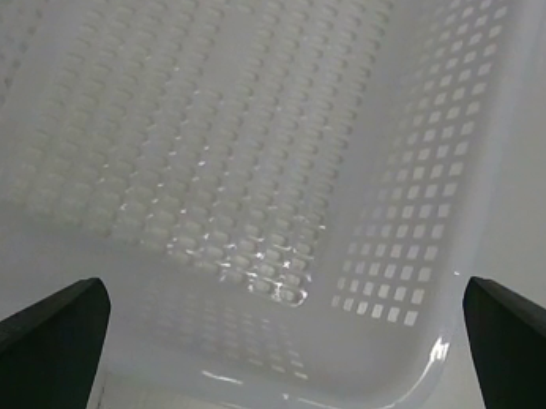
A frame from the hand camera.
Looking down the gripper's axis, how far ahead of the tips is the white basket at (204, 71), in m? Estimated 0.211 m.
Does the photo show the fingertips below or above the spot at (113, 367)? The fingertips appear above the spot at (113, 367) in the photo.
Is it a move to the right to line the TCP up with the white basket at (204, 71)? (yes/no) No.
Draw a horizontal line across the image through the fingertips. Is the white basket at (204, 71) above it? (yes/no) Yes.
